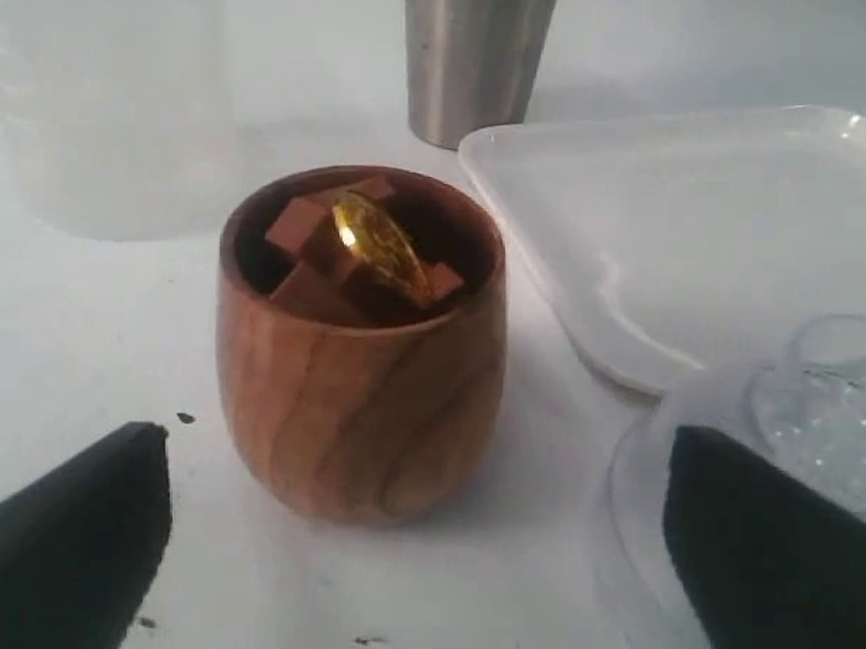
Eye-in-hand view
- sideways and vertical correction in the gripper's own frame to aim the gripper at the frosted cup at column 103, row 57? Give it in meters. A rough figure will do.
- left by 0.11m / up by 0.06m
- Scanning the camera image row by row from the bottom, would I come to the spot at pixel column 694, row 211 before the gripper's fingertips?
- no
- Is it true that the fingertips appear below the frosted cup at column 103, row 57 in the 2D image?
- yes
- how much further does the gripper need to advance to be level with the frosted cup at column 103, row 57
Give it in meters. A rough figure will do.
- 0.15m
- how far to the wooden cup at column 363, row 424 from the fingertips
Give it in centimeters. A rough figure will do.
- 3cm
